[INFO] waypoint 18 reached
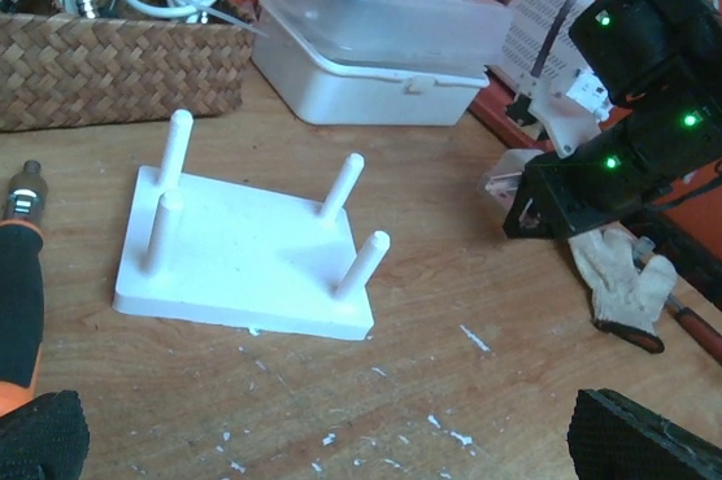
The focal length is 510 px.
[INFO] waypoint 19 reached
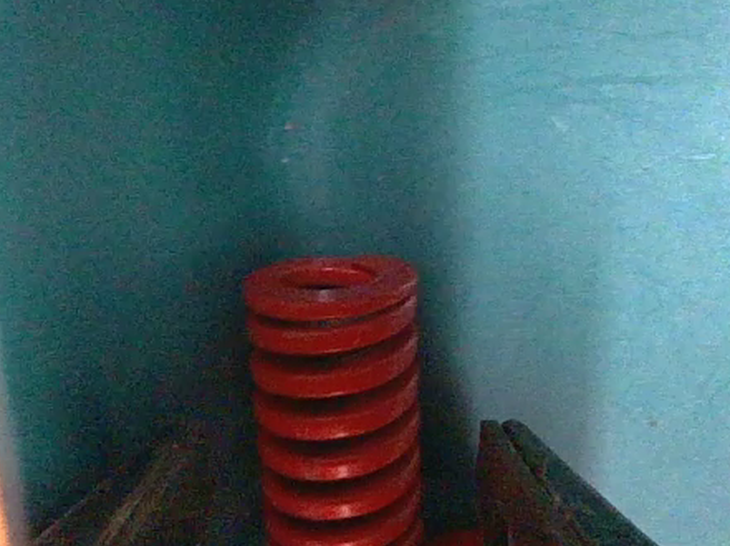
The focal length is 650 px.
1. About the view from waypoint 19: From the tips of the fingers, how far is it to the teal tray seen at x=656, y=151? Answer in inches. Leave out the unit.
2.6
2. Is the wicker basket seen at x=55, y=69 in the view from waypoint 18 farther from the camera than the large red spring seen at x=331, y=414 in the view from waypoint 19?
Yep
